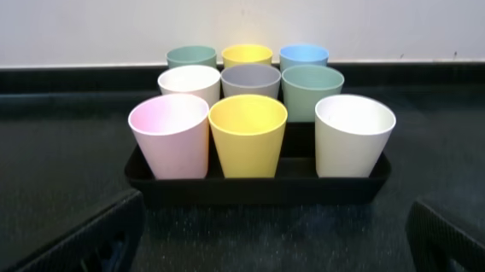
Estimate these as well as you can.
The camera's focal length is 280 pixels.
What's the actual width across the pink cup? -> 6.3 cm, roughly.
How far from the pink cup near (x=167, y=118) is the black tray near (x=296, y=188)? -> Somewhere around 15.0 cm.
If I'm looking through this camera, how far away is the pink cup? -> 28.8 cm from the camera.
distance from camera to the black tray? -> It's about 26.5 cm away.
